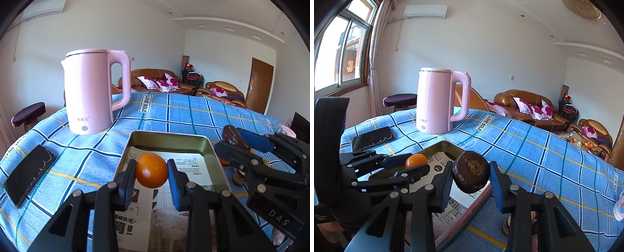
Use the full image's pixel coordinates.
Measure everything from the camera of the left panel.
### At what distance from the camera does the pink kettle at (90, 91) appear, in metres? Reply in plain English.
In camera coordinates, the pink kettle at (90, 91) has a depth of 0.242 m.

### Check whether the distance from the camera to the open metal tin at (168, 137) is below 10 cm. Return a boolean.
False

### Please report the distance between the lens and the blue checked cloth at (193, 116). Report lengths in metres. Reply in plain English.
The blue checked cloth at (193, 116) sits 0.370 m from the camera.

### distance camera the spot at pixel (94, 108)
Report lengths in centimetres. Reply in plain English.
Looking through the camera, the spot at pixel (94, 108) is about 26.4 cm away.

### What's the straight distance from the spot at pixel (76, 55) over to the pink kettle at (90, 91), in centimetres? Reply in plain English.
A string stretched from the spot at pixel (76, 55) to the pink kettle at (90, 91) would measure 10.1 cm.

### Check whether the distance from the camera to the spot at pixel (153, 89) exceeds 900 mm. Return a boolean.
True

